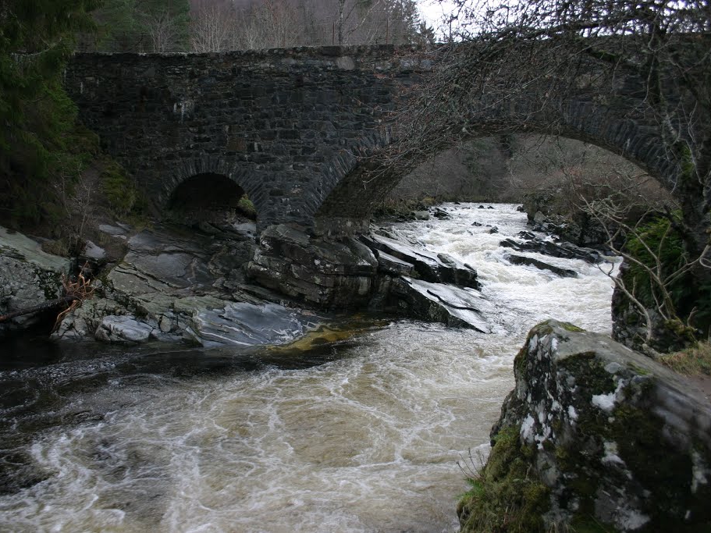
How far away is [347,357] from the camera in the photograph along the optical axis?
26.2ft

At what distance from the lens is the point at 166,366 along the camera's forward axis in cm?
742

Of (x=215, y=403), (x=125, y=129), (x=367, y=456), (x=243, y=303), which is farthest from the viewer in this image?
(x=125, y=129)

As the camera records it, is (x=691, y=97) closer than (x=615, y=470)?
No

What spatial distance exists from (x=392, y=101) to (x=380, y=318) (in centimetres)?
394

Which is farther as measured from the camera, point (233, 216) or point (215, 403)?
point (233, 216)

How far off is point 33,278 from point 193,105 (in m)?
4.74

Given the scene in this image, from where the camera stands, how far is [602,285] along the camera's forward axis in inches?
537

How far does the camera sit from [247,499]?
160 inches

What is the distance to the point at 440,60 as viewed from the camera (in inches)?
256

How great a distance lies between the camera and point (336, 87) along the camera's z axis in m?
10.7

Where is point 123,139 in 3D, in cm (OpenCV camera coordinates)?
(-503, -276, 1237)

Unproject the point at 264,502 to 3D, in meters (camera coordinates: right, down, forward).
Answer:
(-0.63, 1.65, 4.00)

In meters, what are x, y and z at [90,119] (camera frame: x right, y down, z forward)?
(-5.83, -3.24, 12.53)

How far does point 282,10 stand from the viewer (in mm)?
26068

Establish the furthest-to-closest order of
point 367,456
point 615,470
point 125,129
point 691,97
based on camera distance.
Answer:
point 125,129 → point 691,97 → point 367,456 → point 615,470

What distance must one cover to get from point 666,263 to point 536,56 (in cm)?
299

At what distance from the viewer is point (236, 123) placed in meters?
11.4

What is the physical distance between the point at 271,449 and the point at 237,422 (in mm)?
751

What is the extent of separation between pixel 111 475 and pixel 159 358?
11.4 ft

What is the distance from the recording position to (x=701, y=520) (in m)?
2.41

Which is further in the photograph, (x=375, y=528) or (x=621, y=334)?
(x=621, y=334)

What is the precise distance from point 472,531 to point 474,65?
14.0 feet
